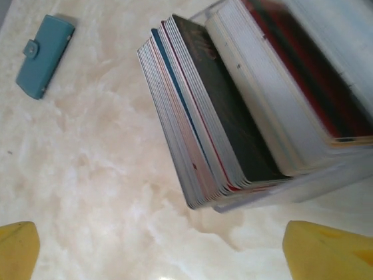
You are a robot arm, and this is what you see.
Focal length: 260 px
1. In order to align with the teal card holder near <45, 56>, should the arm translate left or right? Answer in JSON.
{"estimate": "left"}
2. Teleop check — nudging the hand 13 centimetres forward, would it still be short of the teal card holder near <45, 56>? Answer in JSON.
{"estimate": true}
